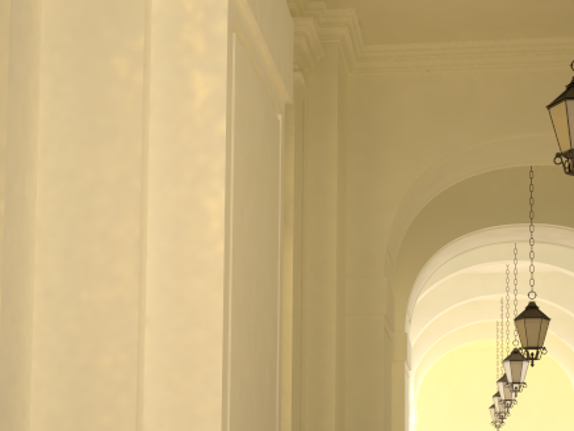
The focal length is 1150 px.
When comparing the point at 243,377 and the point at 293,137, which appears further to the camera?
the point at 293,137

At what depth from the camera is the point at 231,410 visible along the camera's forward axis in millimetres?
4427

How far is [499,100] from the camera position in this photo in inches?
518

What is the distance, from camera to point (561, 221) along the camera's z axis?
679 inches

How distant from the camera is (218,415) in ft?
13.9

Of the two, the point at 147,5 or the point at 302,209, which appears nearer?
the point at 147,5

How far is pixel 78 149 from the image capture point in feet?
14.6

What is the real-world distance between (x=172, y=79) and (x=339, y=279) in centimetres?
785

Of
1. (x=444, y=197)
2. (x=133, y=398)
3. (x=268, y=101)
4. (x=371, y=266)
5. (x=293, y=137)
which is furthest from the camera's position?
(x=444, y=197)

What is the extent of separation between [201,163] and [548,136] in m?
9.35

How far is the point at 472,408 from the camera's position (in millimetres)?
38423

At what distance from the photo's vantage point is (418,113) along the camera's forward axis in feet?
43.6

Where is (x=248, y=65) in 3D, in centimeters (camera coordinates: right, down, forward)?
(-16, -62, 501)

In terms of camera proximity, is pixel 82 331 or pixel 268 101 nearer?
pixel 82 331

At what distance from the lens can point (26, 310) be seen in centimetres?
427

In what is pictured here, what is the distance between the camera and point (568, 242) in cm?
1812

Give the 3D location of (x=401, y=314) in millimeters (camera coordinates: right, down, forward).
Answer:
(1721, 1485, 17289)

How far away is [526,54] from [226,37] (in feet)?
29.9

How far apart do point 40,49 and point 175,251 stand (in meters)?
0.93

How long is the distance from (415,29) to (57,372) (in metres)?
9.26

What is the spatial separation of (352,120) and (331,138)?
3.70 feet

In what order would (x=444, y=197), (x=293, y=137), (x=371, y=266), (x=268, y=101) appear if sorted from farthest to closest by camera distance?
(x=444, y=197)
(x=371, y=266)
(x=293, y=137)
(x=268, y=101)

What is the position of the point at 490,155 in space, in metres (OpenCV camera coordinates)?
(2.40, -0.69, 13.78)
